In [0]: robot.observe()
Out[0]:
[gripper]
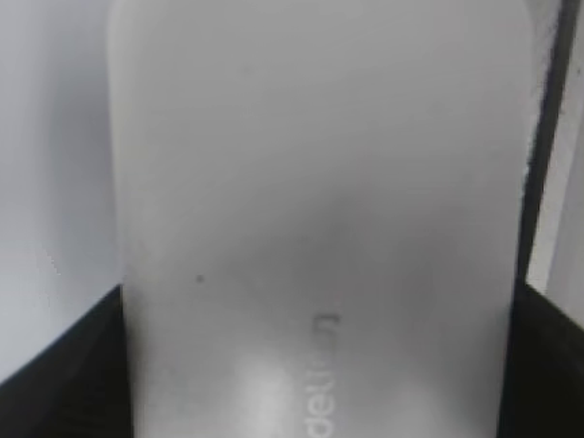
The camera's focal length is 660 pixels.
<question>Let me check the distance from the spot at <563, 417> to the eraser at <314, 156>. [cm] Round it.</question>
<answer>5</answer>
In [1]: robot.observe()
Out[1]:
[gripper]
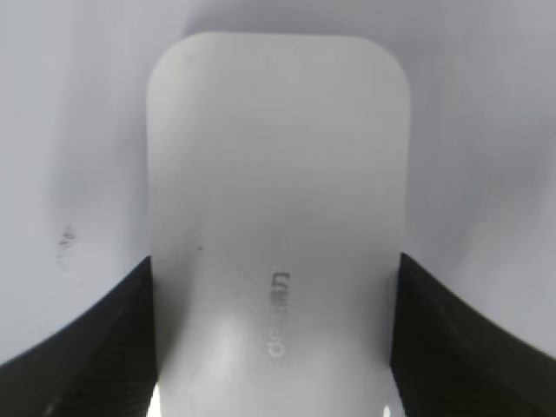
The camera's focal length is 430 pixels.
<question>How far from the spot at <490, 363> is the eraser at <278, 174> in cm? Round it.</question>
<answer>6</answer>
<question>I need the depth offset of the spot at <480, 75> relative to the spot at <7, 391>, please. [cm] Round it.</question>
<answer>7</answer>
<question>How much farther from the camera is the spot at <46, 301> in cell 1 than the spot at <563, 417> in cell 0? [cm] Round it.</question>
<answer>5</answer>
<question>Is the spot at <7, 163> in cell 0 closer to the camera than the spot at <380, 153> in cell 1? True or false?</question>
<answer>false</answer>
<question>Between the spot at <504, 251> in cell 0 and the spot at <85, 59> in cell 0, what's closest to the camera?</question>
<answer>spot at <504, 251> in cell 0</answer>
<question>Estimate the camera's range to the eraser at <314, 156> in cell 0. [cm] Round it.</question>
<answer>10</answer>
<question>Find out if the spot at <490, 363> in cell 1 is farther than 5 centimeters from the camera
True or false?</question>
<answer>true</answer>
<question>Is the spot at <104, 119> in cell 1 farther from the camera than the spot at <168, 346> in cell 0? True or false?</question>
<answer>true</answer>
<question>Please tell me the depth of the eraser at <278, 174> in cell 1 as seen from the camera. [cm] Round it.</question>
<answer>10</answer>
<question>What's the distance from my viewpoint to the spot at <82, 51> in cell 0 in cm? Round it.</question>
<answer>12</answer>
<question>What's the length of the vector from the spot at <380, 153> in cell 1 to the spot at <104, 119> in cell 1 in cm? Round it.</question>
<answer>8</answer>
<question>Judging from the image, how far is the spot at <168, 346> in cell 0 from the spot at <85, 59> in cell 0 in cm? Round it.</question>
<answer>6</answer>
